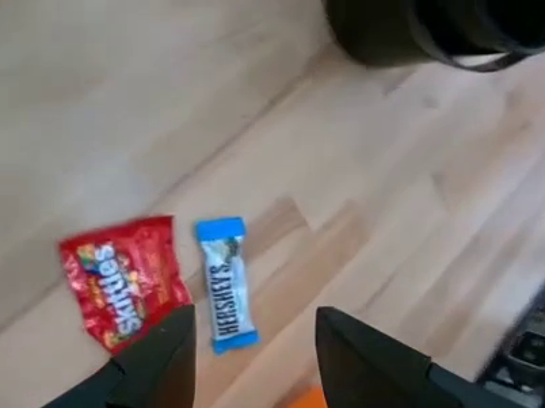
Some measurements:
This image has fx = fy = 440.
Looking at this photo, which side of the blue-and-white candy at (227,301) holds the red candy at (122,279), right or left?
left
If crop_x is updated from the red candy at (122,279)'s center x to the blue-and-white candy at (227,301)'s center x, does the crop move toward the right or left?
right
